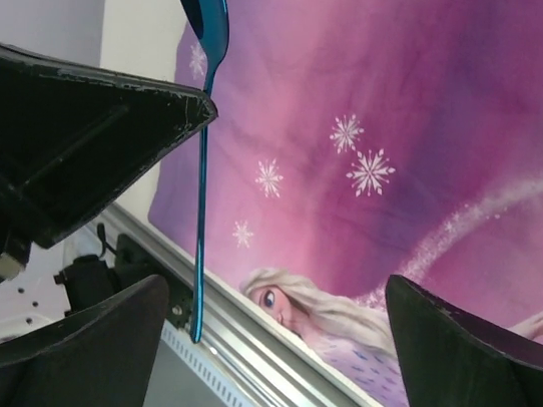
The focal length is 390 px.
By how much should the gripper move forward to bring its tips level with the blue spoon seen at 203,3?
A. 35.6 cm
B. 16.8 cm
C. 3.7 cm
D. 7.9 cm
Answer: D
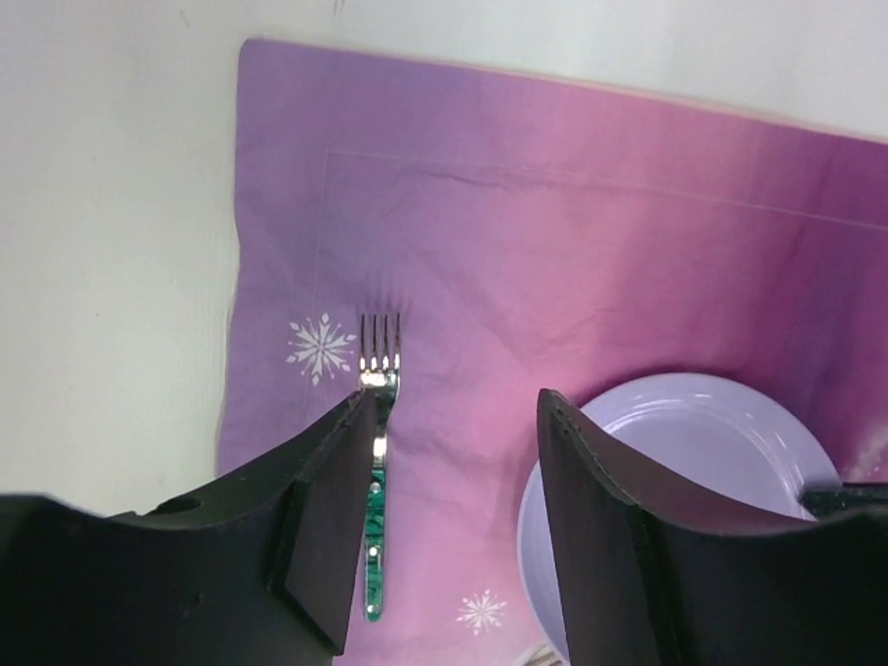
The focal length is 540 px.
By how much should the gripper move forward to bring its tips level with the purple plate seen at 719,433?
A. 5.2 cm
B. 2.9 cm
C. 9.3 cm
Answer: C
